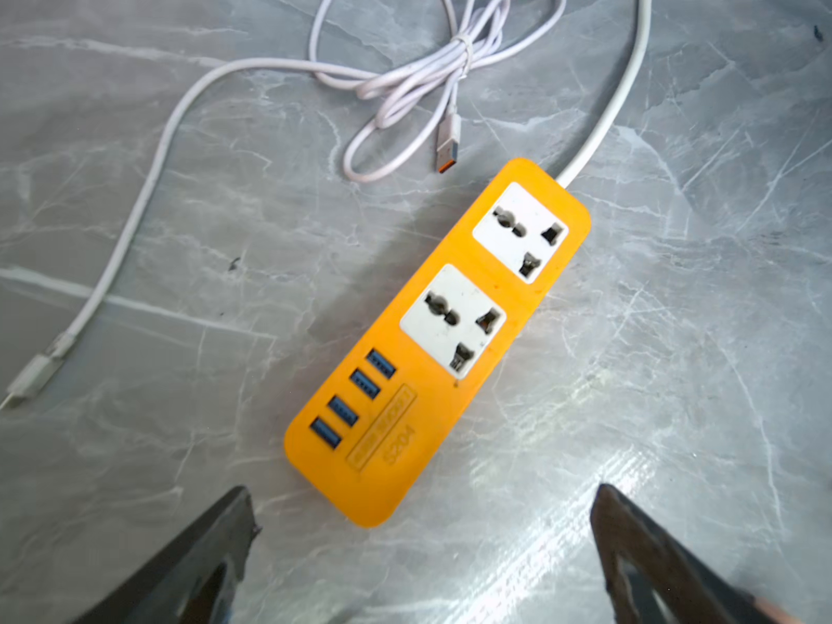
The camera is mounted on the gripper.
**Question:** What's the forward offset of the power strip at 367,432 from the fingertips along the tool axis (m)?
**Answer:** Estimated 0.039 m.

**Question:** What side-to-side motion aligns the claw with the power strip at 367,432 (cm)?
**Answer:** Just about 2.2 cm left.

